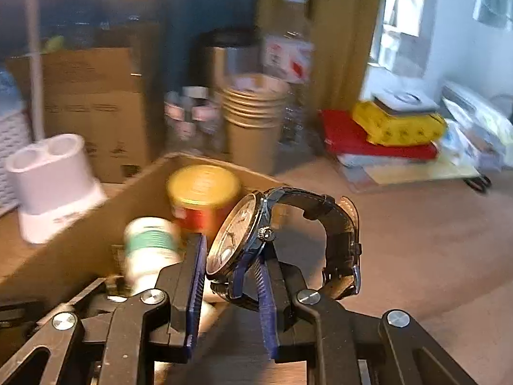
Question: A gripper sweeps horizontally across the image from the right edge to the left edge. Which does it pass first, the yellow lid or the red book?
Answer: The red book

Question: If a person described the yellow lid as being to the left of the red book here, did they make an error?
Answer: No

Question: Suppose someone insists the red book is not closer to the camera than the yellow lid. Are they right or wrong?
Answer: Right

